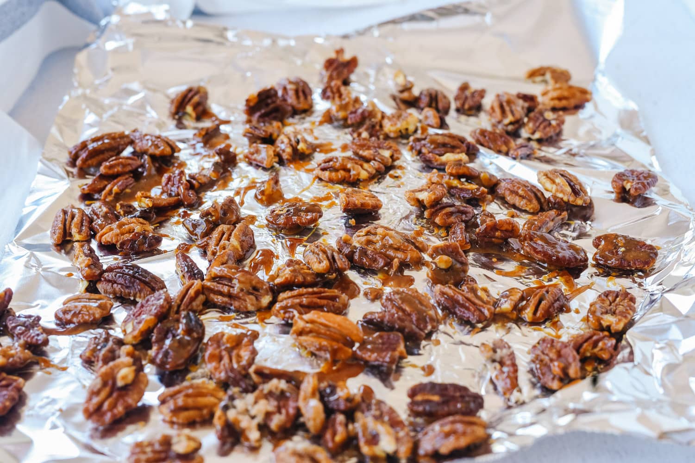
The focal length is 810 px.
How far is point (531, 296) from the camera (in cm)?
32.2
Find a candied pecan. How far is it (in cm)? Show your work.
Pixel: (115, 389)
Opposite edges: (92, 422), (138, 356)
Size in pixels = √((138 - 92)² + (422 - 356)²) = 80 px
Real size ≈ 2.8 cm
Depth = focal length × real size / size in pixels = 810 × 2.8 / 80 = 28.4 cm
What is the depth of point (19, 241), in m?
0.35
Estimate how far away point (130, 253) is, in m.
0.35
